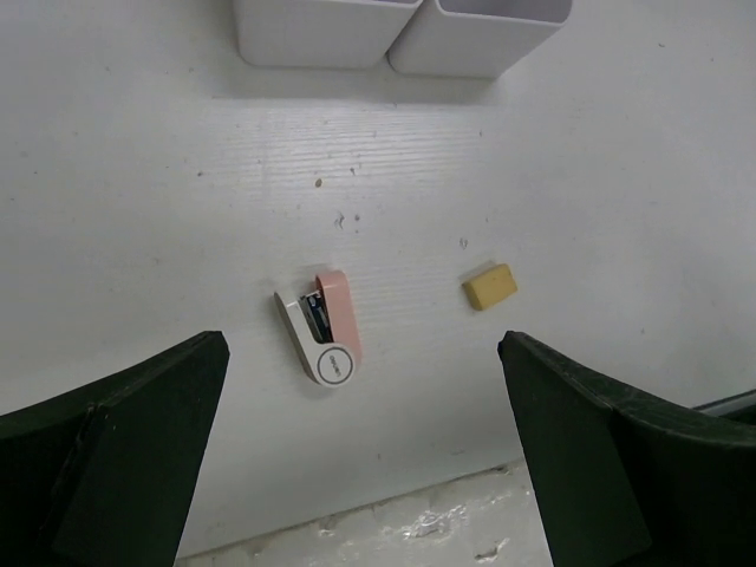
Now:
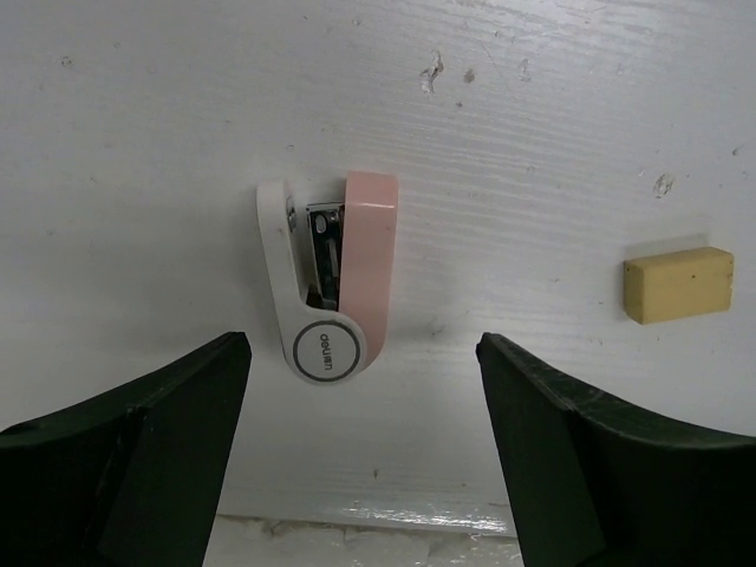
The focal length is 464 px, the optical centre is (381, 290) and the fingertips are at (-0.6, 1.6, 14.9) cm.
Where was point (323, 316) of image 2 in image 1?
[328, 346]
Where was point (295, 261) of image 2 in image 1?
[306, 322]
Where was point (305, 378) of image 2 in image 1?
[327, 385]
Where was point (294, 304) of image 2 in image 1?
[312, 343]
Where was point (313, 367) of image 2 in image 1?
[330, 377]
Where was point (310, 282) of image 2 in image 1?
[315, 333]
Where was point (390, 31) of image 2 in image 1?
[314, 207]
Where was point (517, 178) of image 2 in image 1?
[396, 258]
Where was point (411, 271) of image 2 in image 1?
[361, 320]
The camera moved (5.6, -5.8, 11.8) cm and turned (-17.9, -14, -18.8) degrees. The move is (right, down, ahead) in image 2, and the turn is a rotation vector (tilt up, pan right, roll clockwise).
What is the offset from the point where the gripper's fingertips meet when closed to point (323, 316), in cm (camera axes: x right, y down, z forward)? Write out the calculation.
Same point in image 1: (328, 346)
Lens distortion: small
Corrected for the turn = (328, 346) rotated by (17.9, 14, 18.8) degrees = (450, 200)
Shift in x = 450 - 323 = 127 px
Pixels from centre = 450 - 381 = 69 px
Depth = (focal length * move right - pixels from centre * move ahead) / shift = (464 * 5.6 - 69 * 11.8) / 127 = (2598.4 - 814.2) / 127 = 1784.2 / 127 = 14.0 cm
Right of the camera = (x - centre x) * depth / focal length = (323 - 381) * 14.0 / 464 = -1.8 cm
Down from the camera = (y - centre y) * depth / focal length = (316 - 290) * 14.0 / 464 = 0.8 cm
Offset = (right, down, depth) - fingertips = (-1.8, 0.8, 14.0) - (-0.6, 1.6, 14.9) = (-1.2, -0.8, -0.9) cm
Would the fingertips close on that exact spot? maybe
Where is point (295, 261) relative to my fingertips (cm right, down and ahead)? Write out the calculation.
Same point in image 1: (306, 322)
Lens distortion: small
Corrected for the turn = (306, 322) rotated by (17.9, 14, 18.8) degrees = (436, 169)
Shift in x = 436 - 295 = 141 px
Pixels from centre = 436 - 381 = 55 px
Depth = (focal length * move right - pixels from centre * move ahead) / shift = (464 * 5.6 - 55 * 11.8) / 141 = (2598.4 - 649) / 141 = 1949.4 / 141 = 13.8 cm
Right of the camera = (x - centre x) * depth / focal length = (295 - 381) * 13.8 / 464 = -2.6 cm
Down from the camera = (y - centre y) * depth / focal length = (261 - 290) * 13.8 / 464 = -0.9 cm
Offset = (right, down, depth) - fingertips = (-2.6, -0.9, 13.8) - (-0.6, 1.6, 14.9) = (-2.0, -2.5, -1.1) cm
Would the fingertips close on that exact spot? no
